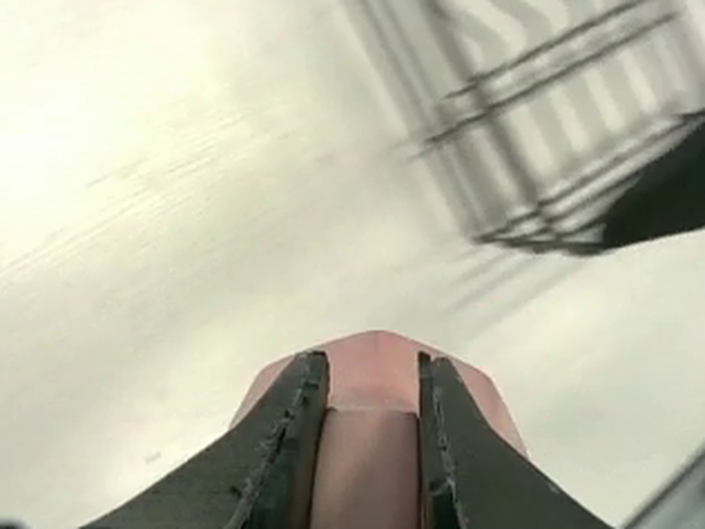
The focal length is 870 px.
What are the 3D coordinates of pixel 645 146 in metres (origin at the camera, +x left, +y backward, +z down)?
(-0.186, -0.539, -0.075)

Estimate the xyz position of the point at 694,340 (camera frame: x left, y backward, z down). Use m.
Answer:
(-0.216, -0.533, 0.048)

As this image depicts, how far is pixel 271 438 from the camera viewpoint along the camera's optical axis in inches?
4.14

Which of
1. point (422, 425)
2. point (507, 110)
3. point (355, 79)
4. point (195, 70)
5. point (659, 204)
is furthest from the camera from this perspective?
point (507, 110)

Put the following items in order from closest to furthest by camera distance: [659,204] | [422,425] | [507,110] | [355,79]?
[422,425] < [659,204] < [355,79] < [507,110]

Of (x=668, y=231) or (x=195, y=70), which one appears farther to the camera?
(x=195, y=70)

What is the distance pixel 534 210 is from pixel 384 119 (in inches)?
4.08

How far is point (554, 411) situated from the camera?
1.603 ft

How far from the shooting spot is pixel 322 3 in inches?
18.51

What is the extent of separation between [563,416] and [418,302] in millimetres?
111

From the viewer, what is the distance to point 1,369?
1.279 feet

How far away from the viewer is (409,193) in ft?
1.55

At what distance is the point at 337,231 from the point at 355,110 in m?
0.07

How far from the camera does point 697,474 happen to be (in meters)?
0.52

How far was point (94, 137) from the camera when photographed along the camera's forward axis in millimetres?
417

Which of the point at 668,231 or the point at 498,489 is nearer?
the point at 498,489

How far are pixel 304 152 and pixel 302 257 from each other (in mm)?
55

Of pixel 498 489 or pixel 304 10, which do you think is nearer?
pixel 498 489

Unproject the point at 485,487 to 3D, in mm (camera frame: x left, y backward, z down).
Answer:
(-14, -88, 23)

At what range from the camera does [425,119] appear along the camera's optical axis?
48.4cm

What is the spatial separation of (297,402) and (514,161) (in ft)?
1.32

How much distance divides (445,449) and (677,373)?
466mm

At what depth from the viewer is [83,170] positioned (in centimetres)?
41.4
